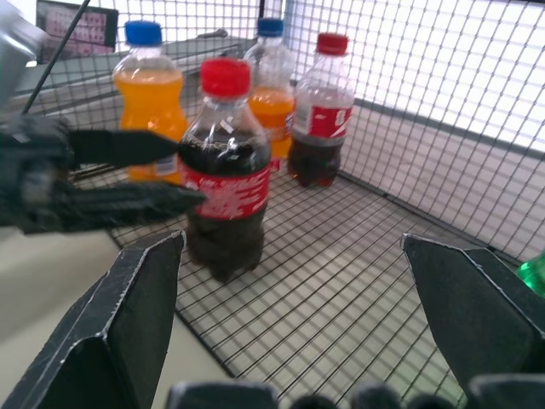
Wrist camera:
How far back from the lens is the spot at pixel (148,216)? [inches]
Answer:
7.2 in
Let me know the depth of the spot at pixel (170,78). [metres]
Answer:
0.283 m
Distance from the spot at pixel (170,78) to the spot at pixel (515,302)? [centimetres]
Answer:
28.4 cm
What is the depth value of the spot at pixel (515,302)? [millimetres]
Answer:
63 mm
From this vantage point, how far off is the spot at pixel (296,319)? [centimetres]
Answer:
24.3 cm
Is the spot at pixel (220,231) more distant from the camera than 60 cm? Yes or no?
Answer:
No
